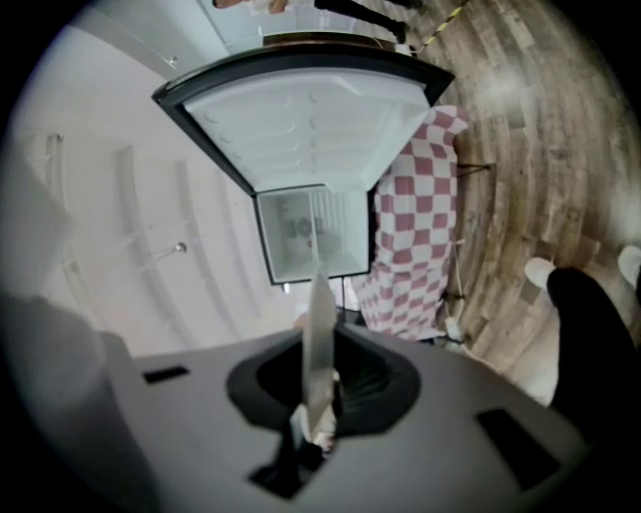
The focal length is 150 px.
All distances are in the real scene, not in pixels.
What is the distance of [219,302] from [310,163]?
426.7 centimetres

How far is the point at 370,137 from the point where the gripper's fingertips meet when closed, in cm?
37.0

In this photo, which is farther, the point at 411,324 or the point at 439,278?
the point at 411,324

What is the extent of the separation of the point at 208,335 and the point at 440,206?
170.72 inches

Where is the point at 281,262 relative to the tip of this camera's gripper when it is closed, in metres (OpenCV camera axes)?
(-0.197, -0.010, 0.619)

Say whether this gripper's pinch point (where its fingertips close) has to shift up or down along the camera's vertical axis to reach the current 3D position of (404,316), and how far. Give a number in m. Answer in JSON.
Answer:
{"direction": "down", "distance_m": 0.260}

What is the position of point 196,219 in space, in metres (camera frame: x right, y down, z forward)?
(-2.905, -0.764, 2.828)

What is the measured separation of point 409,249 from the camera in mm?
538

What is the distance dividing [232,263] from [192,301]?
4.747ft

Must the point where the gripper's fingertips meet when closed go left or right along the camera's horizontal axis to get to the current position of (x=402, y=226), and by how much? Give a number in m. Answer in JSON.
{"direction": "right", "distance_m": 0.287}

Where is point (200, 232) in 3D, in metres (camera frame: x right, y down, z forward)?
(-2.837, -0.469, 2.917)

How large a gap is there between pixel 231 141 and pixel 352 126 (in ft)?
0.801

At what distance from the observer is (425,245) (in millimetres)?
537

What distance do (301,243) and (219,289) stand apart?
3.779m

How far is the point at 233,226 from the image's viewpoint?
3432mm

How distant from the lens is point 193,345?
2.215m

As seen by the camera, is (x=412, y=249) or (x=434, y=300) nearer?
(x=412, y=249)

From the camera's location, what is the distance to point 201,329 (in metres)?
2.561

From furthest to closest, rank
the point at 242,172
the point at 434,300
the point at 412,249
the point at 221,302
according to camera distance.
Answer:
the point at 221,302, the point at 434,300, the point at 412,249, the point at 242,172

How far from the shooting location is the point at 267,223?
592 mm

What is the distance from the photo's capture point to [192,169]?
97.09 inches

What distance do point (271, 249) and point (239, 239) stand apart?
3.556 m

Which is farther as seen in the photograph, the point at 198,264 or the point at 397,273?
the point at 198,264

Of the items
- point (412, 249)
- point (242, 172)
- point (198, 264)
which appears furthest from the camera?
point (198, 264)

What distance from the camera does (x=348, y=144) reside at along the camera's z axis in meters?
0.305

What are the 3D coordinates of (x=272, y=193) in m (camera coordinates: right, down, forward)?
(-0.195, -0.229, 0.545)

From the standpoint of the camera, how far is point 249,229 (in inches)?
140.43
